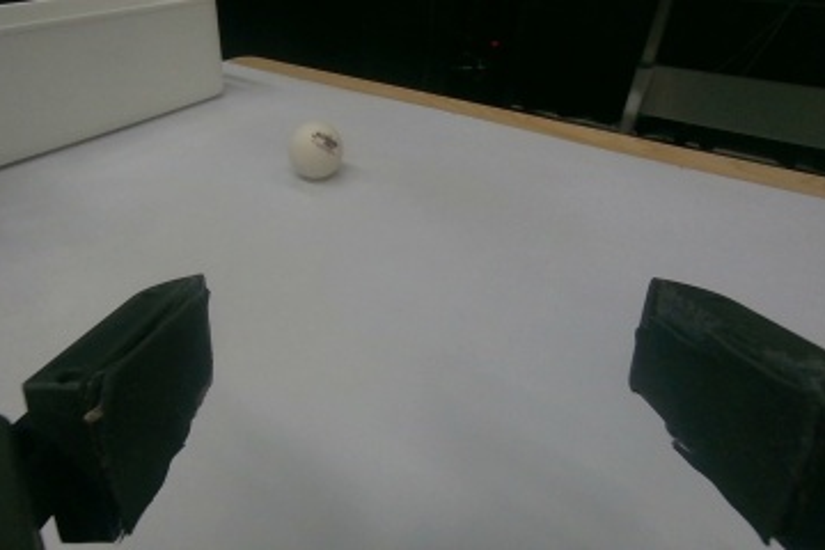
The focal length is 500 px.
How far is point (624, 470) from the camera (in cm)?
18.1
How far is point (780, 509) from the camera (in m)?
0.061
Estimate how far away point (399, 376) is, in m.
0.218
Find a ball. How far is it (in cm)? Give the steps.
Location: (315, 150)
Endpoints: (316, 122), (316, 179)
Span in pixels = 179 - 122 = 57 px
Physical span ≈ 3.9 cm
Depth = focal length × physical span / span in pixels = 500 × 3.9 / 57 = 34.2 cm
